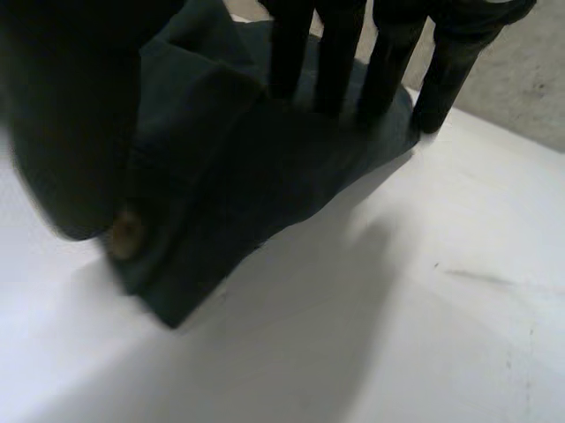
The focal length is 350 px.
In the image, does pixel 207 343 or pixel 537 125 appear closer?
pixel 207 343

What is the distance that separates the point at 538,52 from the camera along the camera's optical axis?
525mm

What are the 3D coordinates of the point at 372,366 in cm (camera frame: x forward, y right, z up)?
(12.2, 3.3, -5.6)

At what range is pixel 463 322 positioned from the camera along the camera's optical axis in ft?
0.495

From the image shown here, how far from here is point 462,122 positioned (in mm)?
510

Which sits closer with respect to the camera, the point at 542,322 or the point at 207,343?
the point at 207,343

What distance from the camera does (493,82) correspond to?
0.568 metres

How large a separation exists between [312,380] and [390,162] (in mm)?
204

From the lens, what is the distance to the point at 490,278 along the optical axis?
18.5cm

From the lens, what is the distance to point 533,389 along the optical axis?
0.433 feet

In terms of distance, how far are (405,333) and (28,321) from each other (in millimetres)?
133

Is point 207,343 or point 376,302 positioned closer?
point 207,343

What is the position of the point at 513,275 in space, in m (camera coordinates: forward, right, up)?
(0.194, 0.131, -0.038)

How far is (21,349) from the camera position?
10.0 centimetres

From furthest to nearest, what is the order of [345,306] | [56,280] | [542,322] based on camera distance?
[542,322]
[345,306]
[56,280]

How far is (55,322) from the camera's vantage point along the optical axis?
4.27 inches

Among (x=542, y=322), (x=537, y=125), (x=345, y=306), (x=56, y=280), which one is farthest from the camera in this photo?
(x=537, y=125)

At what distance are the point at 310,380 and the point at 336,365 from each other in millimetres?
12

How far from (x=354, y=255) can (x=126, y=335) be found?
0.105 meters

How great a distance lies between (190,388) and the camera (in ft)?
0.338

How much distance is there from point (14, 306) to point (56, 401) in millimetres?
36

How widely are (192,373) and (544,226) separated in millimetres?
282

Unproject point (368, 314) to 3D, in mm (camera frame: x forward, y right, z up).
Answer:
(142, 36, -43)
